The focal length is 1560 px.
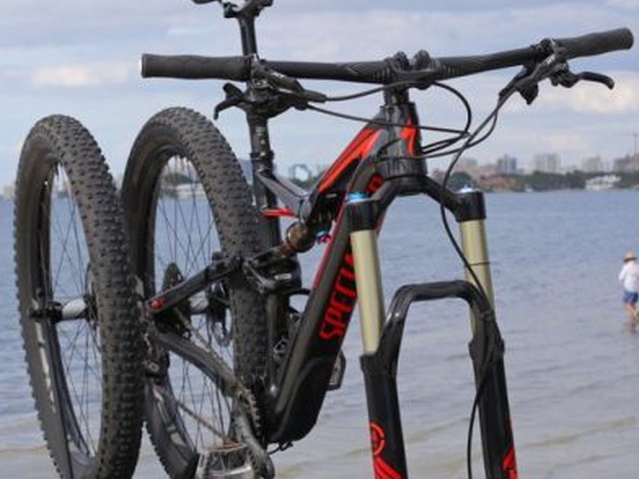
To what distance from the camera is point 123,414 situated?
476cm

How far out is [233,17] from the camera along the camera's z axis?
16.7ft

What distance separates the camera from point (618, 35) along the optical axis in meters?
4.19

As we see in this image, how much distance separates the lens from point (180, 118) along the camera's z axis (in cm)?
555

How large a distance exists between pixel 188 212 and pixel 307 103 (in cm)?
179

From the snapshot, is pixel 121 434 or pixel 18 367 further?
pixel 18 367

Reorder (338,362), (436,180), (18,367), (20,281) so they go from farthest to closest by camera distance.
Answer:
1. (18,367)
2. (20,281)
3. (338,362)
4. (436,180)

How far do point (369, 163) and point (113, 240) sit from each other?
4.27 feet

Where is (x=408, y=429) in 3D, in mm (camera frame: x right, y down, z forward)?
(1072, 2295, 18723)

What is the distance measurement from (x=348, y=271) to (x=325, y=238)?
81 centimetres

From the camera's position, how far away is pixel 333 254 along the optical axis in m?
3.90

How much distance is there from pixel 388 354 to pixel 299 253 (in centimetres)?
194

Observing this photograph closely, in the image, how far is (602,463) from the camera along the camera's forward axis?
16104 mm

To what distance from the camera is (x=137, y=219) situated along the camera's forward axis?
592 centimetres

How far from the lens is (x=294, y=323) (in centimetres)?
499

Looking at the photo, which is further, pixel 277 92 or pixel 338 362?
pixel 338 362

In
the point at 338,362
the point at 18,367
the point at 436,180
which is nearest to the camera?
the point at 436,180

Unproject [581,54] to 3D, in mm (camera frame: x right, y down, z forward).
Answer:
(689, -487, 4094)

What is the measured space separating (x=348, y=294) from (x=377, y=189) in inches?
18.3

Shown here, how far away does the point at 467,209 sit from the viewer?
341 centimetres

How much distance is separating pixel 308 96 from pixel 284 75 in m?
0.08

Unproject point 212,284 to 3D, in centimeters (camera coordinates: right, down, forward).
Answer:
(-35, 15, 519)

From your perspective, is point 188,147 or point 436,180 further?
point 188,147
